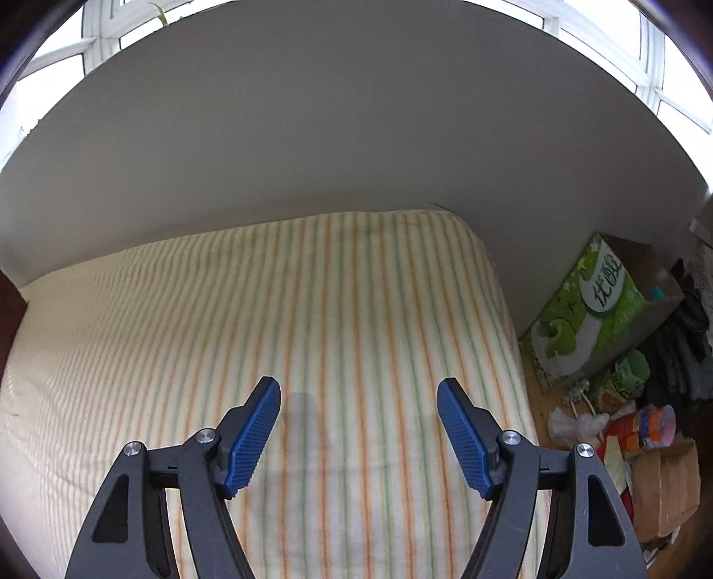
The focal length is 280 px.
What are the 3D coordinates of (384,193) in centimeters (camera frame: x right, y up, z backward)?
(2.1, 8.9, -19.9)

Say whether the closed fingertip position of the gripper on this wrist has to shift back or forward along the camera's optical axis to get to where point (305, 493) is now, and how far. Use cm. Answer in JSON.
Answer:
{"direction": "back", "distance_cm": 3.0}

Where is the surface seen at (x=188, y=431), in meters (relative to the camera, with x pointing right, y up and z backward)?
(-0.087, -0.064, -0.112)

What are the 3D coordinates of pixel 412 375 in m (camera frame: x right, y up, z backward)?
(0.028, -0.034, -0.134)

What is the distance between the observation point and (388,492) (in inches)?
3.92

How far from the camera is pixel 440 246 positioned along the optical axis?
181 mm

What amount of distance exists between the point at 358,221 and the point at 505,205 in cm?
13.8

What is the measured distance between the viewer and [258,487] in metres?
0.099

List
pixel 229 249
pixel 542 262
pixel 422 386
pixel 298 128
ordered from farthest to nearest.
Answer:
pixel 542 262
pixel 229 249
pixel 298 128
pixel 422 386

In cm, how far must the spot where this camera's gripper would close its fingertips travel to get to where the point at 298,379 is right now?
3.1

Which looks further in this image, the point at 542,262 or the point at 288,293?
the point at 542,262

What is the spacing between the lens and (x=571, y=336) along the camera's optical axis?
0.295 metres

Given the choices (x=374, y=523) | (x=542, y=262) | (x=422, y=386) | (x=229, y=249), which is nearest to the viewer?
(x=374, y=523)

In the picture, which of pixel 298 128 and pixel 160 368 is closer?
pixel 160 368

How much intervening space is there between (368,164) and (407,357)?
136 millimetres

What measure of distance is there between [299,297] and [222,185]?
0.111 meters

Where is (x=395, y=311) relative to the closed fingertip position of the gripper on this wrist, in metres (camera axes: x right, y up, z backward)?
(0.021, 0.035, -0.026)

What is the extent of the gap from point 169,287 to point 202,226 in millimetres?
65

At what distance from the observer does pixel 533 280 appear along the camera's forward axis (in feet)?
0.985

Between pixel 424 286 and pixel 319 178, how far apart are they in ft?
0.356

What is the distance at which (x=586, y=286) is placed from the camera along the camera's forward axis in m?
0.261

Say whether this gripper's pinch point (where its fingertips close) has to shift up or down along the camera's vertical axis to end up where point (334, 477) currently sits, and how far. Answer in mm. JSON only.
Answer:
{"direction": "down", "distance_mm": 38}

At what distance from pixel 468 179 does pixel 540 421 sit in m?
0.371

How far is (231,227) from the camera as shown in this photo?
0.208 metres

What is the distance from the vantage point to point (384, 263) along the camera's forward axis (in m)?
0.174

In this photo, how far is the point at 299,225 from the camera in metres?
0.194

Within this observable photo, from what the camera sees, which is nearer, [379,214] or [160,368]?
[160,368]
